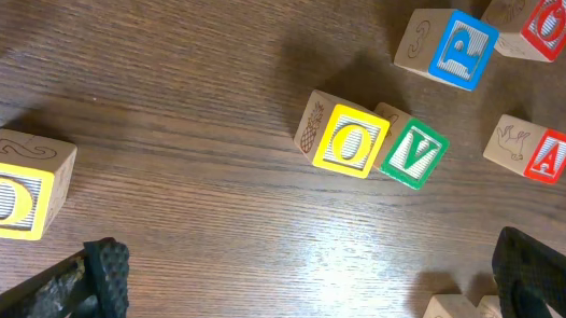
Which sideways direction, as seen in the image, moves the gripper toward the block near (13, 168)?
Answer:
left
In the picture, would the block near (13, 168) be moved right or left to get to the small cube near (532, 149)?
Answer:
right
If someone dragged the block near (13, 168) to the small cube near (532, 149), would that drag bring the object closer to the camera or farther from it?
Answer:
farther
